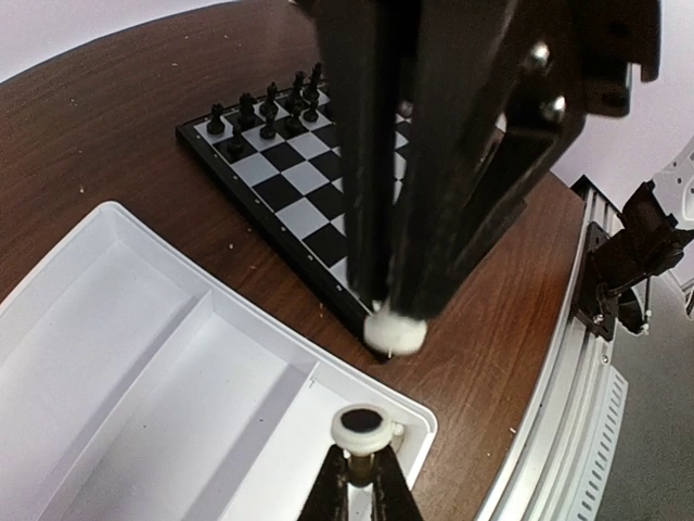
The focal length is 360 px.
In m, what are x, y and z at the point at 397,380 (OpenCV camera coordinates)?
(0.030, 0.080, 0.259)

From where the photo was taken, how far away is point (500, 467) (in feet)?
0.801

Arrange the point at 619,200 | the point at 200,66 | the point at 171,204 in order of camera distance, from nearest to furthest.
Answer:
1. the point at 171,204
2. the point at 200,66
3. the point at 619,200

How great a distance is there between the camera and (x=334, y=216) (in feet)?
0.977

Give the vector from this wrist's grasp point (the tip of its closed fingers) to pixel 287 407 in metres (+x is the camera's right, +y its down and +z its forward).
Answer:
(-0.046, 0.035, 0.129)

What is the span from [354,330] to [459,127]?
0.699ft

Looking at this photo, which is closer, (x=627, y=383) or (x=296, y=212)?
(x=296, y=212)

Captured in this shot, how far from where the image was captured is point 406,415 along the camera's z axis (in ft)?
0.699

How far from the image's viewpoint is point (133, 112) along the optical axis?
31.3 cm

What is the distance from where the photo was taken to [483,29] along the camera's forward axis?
0.052m

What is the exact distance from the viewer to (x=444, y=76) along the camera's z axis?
0.196 ft

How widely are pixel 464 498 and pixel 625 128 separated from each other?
56.3 cm

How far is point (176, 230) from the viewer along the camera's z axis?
26.4 centimetres

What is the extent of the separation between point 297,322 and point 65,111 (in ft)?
1.149

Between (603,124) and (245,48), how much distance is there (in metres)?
0.554

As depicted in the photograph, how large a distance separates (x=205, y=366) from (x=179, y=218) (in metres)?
0.124

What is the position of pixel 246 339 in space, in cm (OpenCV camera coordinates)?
(-7.5, 4.6, 23.8)

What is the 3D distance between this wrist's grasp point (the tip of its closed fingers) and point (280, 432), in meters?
0.138

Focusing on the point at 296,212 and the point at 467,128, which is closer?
the point at 467,128

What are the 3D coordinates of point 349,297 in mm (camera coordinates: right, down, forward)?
(-5, 19, 263)

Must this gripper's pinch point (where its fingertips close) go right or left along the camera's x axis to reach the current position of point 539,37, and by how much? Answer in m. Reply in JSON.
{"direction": "right", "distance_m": 0.033}

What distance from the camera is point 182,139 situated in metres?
0.301

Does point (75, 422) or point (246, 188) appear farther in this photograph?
point (246, 188)

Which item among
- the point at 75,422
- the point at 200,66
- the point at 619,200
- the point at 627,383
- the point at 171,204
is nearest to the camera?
the point at 75,422

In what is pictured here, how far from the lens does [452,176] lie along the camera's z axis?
6.6 cm

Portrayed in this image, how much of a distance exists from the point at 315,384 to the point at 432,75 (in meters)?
0.213

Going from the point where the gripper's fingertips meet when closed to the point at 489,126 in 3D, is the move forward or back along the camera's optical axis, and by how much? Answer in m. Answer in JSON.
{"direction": "back", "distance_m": 0.032}
